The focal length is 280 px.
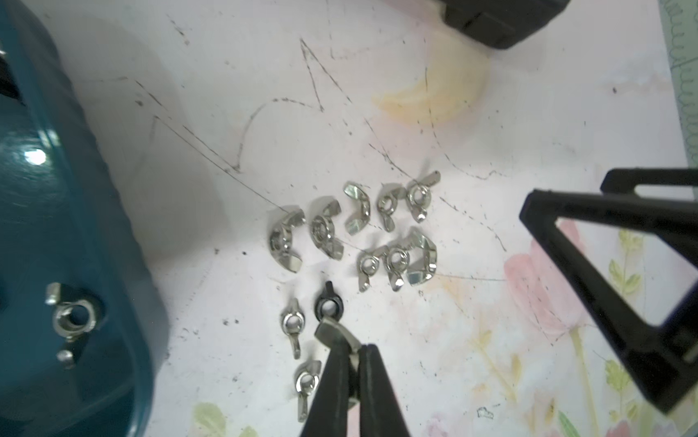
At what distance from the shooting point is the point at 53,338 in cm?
15.4

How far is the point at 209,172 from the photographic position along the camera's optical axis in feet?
0.585

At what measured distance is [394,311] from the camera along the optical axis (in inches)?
8.43

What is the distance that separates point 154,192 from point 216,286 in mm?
66

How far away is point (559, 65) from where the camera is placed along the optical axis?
0.268 metres

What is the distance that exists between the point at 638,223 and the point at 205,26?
0.794 feet

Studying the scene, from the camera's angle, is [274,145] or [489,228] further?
[489,228]

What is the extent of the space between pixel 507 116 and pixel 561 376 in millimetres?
233

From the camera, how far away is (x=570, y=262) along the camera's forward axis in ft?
0.379

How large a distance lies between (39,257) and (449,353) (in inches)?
10.75

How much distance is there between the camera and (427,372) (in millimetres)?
222

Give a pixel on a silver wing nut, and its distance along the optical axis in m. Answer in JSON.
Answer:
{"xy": [335, 334], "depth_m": 0.105}

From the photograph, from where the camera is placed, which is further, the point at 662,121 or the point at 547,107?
the point at 662,121

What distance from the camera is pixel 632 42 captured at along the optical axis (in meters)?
0.302

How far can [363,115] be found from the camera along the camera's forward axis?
0.208 m

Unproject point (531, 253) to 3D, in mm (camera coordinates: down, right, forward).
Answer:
(30, 169, 254)

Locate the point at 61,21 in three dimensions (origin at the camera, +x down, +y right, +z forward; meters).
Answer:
(-0.106, -0.166, 0.157)

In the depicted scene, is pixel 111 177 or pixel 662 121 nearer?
pixel 111 177
